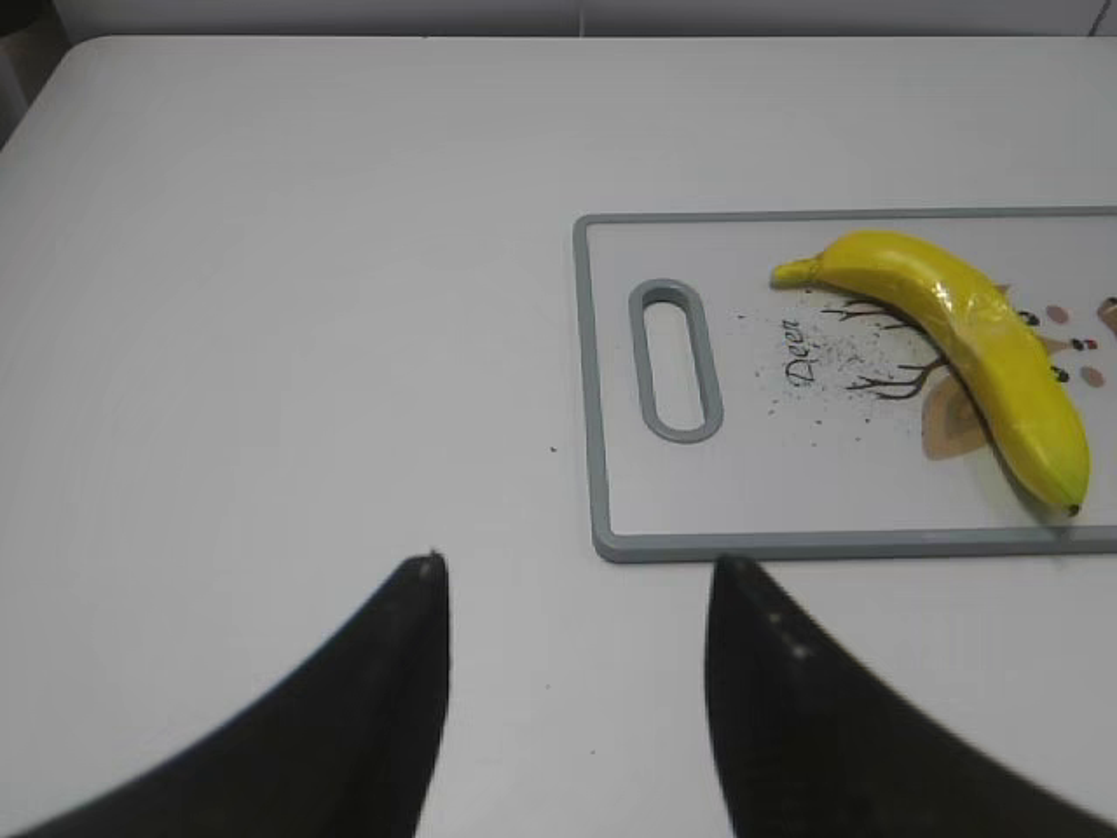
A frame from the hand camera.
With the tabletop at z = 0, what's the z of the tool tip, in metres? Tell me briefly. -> The tool tip's height over the tabletop is 0.219 m.
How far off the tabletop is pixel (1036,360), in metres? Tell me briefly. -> Measured up from the tabletop, pixel (1036,360) is at 0.036 m.
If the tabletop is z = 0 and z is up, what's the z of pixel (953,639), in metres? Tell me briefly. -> Relative to the tabletop, the height of pixel (953,639) is 0.000 m.
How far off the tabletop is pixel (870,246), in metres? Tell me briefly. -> Measured up from the tabletop, pixel (870,246) is at 0.033 m.
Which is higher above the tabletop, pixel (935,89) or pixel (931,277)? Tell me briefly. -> The one that's higher is pixel (931,277).
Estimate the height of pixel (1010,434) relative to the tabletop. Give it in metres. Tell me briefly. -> Relative to the tabletop, the height of pixel (1010,434) is 0.025 m.
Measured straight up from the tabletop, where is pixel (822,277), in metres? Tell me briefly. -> Measured up from the tabletop, pixel (822,277) is at 0.018 m.
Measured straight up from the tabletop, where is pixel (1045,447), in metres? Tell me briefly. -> Relative to the tabletop, the height of pixel (1045,447) is 0.033 m.
